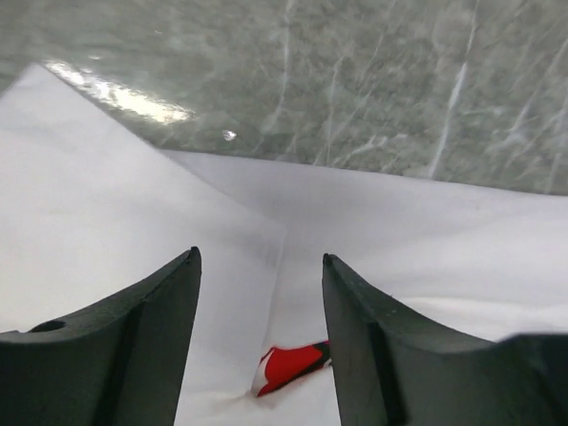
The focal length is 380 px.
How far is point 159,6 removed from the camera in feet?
0.684

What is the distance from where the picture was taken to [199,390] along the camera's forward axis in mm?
247

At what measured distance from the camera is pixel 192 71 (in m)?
0.219

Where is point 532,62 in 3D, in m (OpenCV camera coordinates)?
(0.183, -0.111, 0.277)

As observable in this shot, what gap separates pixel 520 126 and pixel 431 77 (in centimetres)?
8.7

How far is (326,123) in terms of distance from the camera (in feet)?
0.808

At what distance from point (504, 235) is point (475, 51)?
0.141m

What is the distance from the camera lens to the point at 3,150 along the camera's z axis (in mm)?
202

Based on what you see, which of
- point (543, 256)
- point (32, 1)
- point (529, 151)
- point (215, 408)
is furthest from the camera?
point (543, 256)

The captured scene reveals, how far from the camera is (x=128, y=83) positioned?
0.695 ft

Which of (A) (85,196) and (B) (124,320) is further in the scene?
(A) (85,196)

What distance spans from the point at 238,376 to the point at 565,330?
11.69 inches

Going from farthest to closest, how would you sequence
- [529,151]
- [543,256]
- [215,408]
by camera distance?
[543,256]
[529,151]
[215,408]

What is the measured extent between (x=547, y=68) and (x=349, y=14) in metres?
0.162

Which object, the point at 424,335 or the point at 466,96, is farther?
the point at 466,96

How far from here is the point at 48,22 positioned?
196 mm

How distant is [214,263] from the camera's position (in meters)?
0.238

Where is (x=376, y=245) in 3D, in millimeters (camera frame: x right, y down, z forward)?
(66, 24, 268)

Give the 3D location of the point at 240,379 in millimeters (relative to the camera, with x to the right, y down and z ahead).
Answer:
(-30, 114, 254)

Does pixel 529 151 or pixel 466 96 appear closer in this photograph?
pixel 466 96

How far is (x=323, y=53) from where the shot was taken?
9.32 inches

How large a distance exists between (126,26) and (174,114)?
53mm

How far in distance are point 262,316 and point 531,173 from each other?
23.7cm
